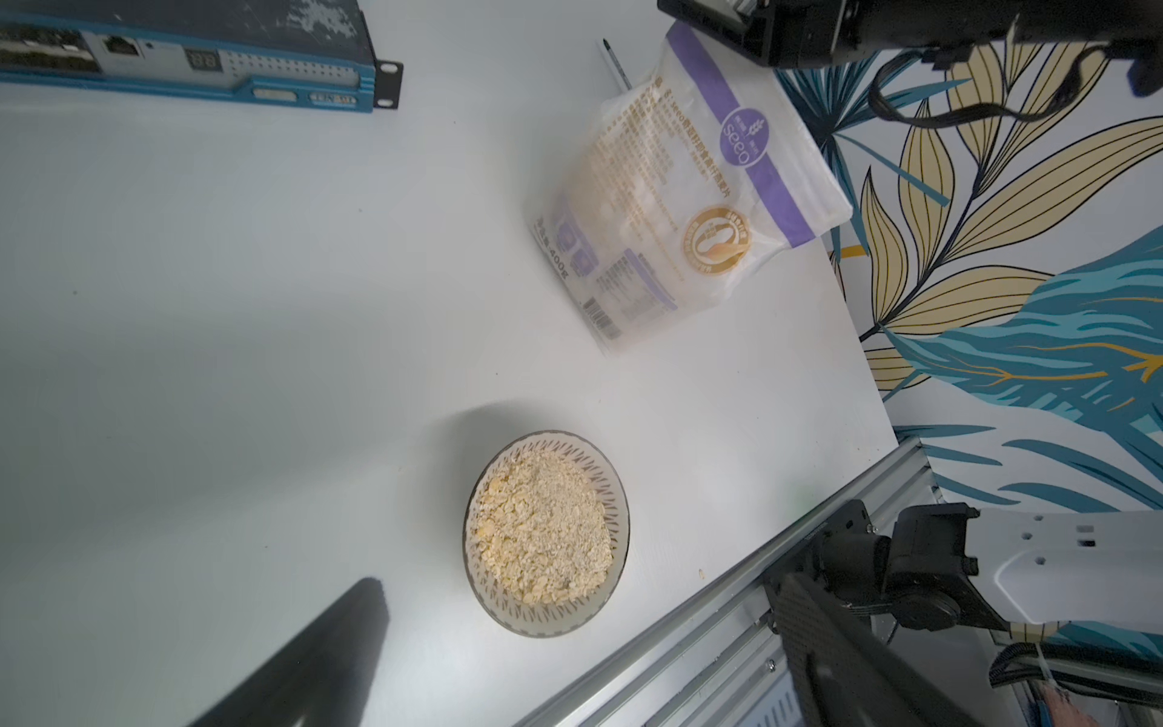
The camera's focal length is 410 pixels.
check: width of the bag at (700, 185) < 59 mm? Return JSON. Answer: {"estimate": false}
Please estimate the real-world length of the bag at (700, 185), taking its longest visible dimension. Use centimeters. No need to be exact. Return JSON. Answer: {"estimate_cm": 20}
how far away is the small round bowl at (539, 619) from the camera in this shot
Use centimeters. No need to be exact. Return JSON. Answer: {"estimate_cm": 25}
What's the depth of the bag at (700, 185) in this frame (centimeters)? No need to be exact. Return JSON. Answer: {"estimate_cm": 25}
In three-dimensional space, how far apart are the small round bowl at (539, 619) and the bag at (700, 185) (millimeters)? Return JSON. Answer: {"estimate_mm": 269}
